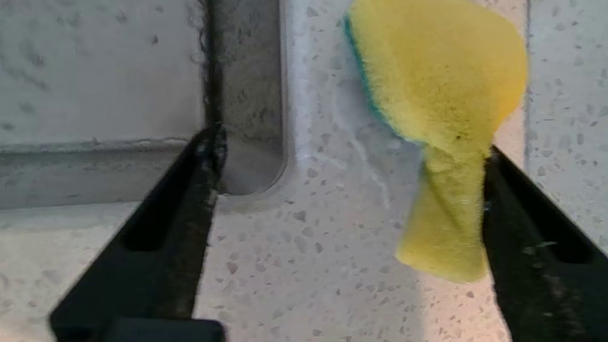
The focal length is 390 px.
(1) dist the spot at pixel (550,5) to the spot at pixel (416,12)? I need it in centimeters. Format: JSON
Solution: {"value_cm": 6.6}
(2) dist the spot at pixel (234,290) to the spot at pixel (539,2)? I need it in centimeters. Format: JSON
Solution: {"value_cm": 15.9}
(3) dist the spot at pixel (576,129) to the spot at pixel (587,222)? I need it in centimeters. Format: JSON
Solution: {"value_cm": 3.5}
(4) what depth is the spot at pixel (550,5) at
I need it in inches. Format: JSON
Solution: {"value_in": 5.9}
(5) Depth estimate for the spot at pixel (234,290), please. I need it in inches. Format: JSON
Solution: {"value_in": 5.0}
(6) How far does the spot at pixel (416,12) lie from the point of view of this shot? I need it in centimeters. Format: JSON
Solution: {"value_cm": 12.6}
